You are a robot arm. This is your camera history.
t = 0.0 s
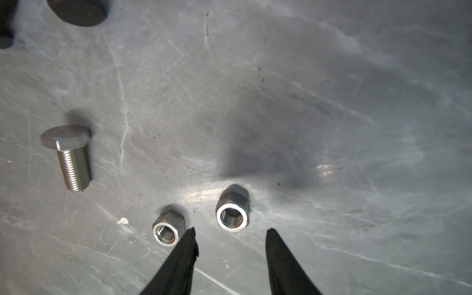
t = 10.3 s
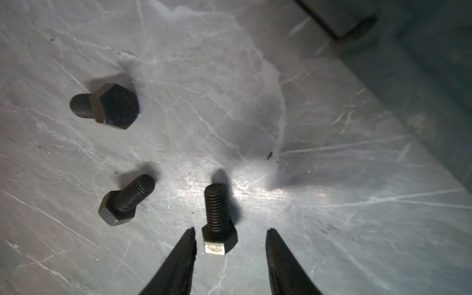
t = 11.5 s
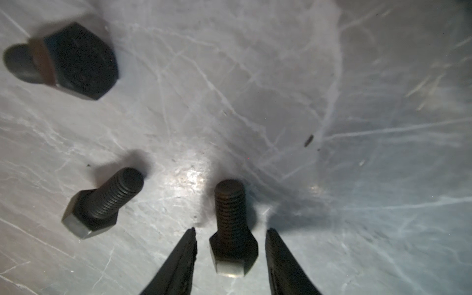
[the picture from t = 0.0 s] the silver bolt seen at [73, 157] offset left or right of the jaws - 12 centimeters to the left
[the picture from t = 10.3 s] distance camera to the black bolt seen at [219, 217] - 11 centimeters
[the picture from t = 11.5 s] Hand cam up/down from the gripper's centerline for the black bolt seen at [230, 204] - up
